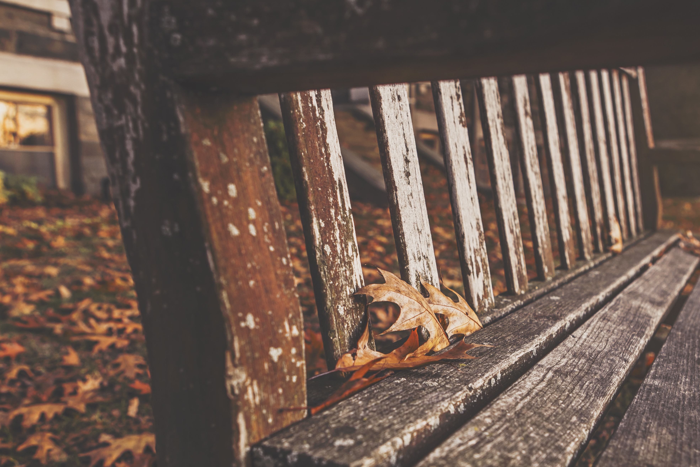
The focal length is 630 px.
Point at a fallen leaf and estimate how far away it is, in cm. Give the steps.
Pixel: (408, 309)
Opposite edges: (377, 269), (446, 346)
Apparent size = √((446 − 377)² + (346 − 269)²) = 103 px
True size ≈ 13.3 cm
Distance = focal length × true size / apparent size = 630 × 13.3 / 103 = 81.3 cm
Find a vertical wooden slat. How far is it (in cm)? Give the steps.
Pixel: (326, 219)
Opposite edges: (307, 91), (345, 351)
Apparent size = √((345 − 307)² + (351 − 91)²) = 263 px
True size ≈ 30.9 cm
Distance = focal length × true size / apparent size = 630 × 30.9 / 263 = 74.0 cm
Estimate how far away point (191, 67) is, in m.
0.54
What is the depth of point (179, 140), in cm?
55.2
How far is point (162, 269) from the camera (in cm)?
58.8
